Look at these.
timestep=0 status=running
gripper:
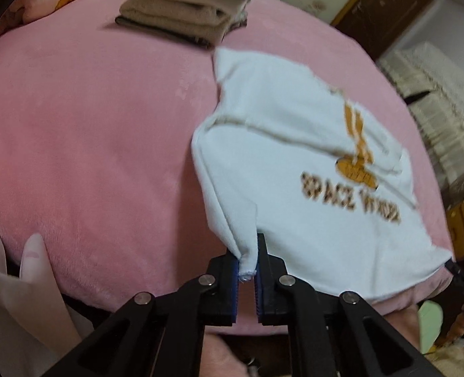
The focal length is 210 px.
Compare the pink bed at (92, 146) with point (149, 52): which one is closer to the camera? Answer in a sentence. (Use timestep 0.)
The pink bed at (92, 146) is nearer.
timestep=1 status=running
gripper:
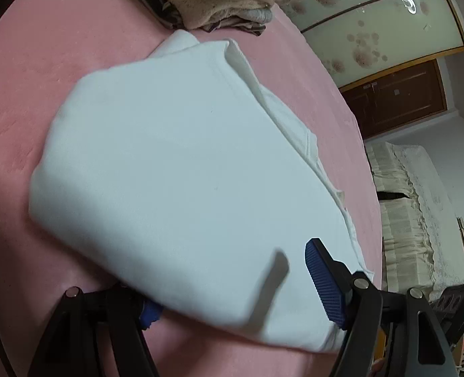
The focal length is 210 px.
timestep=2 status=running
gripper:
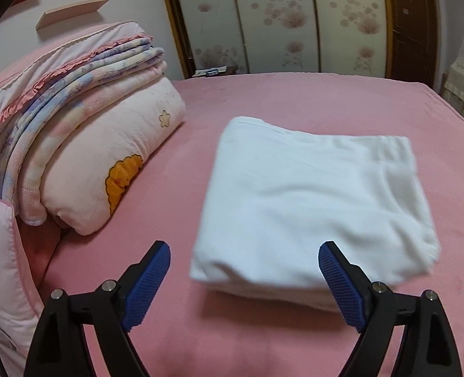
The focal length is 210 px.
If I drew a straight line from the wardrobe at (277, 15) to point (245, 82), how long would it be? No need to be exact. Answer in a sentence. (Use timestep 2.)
My estimate is 961 millimetres.
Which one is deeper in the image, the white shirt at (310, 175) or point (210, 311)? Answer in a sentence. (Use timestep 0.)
The more distant is the white shirt at (310, 175).
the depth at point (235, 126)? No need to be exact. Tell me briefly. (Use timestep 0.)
227 millimetres.
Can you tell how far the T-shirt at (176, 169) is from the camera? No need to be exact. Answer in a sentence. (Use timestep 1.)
It's about 95 millimetres away.
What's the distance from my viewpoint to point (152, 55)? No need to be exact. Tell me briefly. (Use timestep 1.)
Maybe 111 millimetres.
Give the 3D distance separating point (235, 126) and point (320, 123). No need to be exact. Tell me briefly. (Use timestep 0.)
138 millimetres or so.
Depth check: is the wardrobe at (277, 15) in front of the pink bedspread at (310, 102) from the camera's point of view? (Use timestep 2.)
no
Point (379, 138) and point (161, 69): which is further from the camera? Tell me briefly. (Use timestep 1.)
Farther: point (379, 138)
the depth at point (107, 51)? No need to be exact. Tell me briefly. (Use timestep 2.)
Approximately 391 millimetres.
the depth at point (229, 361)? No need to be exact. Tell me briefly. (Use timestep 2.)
218 millimetres from the camera.
